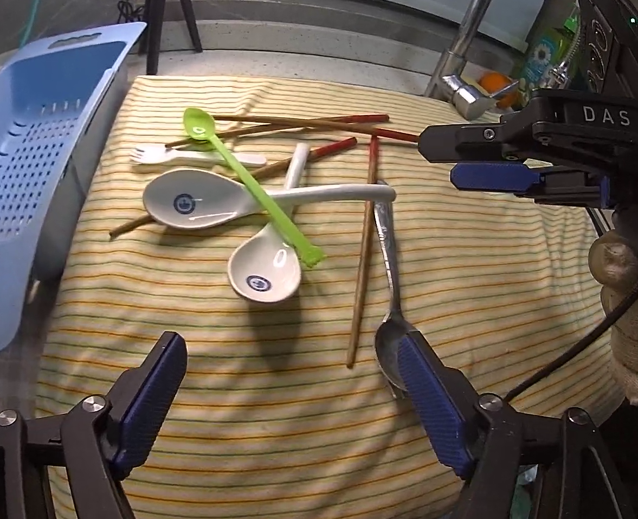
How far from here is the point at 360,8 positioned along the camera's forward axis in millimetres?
418

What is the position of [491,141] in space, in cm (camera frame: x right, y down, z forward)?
(7.5, -4.9, 12.4)

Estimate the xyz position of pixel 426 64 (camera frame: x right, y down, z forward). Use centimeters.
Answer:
(19.3, -33.4, 48.7)

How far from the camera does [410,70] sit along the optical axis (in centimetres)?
49.8

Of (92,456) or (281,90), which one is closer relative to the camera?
(92,456)

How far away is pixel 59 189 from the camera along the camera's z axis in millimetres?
155

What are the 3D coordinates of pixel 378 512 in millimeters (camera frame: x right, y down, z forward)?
(34, 135, 138)

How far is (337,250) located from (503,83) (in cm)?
51.6

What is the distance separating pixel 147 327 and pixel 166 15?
1.459 ft

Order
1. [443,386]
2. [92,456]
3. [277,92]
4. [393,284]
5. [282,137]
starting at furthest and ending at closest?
1. [277,92]
2. [282,137]
3. [393,284]
4. [443,386]
5. [92,456]

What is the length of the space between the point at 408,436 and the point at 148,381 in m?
0.14

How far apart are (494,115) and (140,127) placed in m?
0.45

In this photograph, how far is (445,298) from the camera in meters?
0.21

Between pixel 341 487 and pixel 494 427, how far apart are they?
0.368 feet

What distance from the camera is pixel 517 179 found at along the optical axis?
171 mm

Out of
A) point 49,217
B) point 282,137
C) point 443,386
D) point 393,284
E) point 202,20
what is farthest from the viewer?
point 202,20

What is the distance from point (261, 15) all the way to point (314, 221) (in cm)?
37.0

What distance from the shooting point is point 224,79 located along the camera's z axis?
0.29 metres

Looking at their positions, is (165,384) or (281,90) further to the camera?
(281,90)

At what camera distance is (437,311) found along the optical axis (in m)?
0.21

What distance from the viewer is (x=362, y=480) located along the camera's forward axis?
146 mm

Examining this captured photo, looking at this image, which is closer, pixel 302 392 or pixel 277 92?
pixel 302 392

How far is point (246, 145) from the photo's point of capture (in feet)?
0.84
